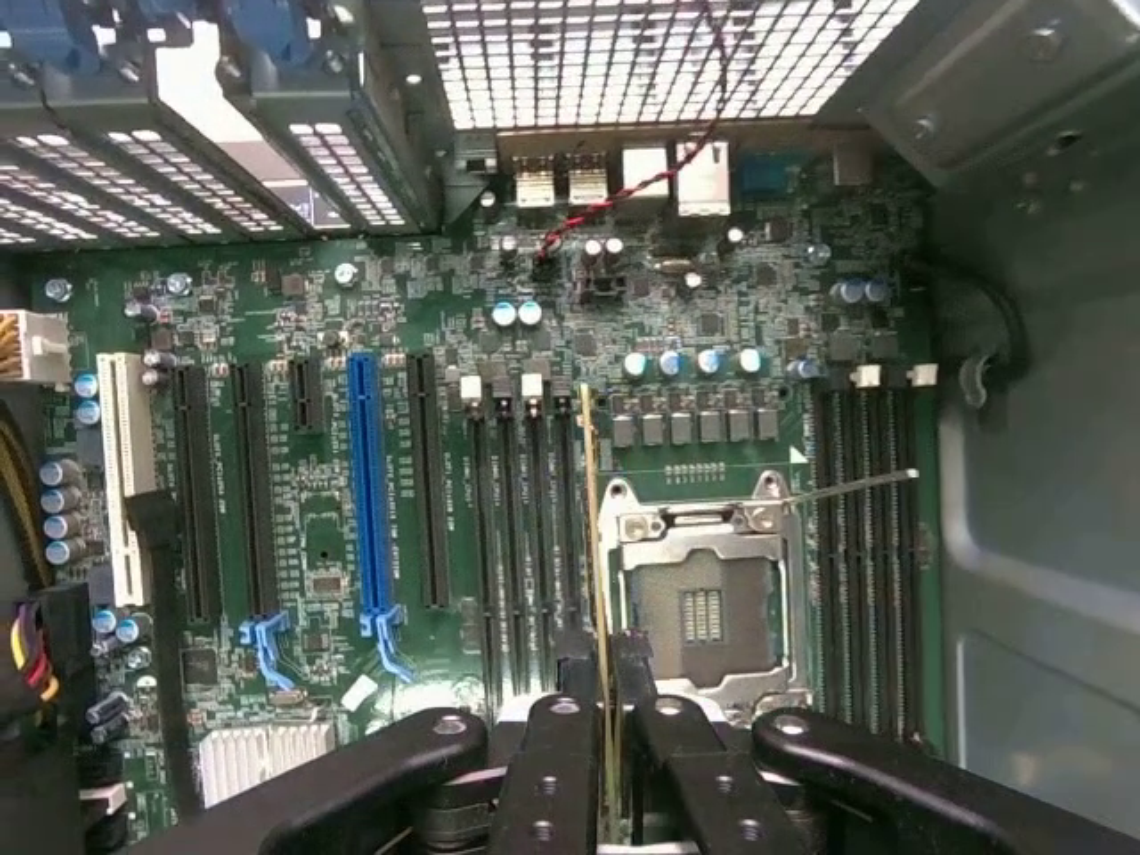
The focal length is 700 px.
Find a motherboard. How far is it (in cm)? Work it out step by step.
Location: (362, 417)
Endpoints: (59, 541), (932, 442)
Apparent size = √((932 − 59)² + (541 − 442)²) = 879 px
Physical size ≈ 31.4 cm
Depth = focal length × physical size / apparent size = 700 × 31.4 / 879 = 25.0 cm
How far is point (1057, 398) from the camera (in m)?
0.204
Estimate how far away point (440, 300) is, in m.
0.250
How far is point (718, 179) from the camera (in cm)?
22.4
